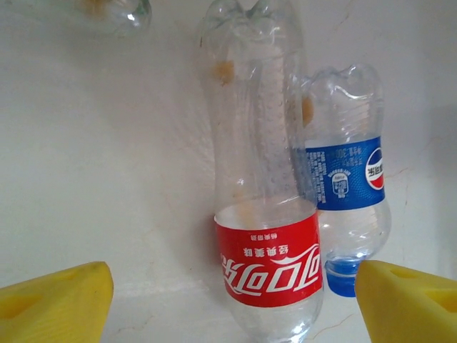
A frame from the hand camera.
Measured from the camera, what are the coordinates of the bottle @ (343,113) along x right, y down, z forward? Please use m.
(0.070, -0.035, 0.170)

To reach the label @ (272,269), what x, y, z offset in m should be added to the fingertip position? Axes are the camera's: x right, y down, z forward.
(0.022, 0.017, 0.055)

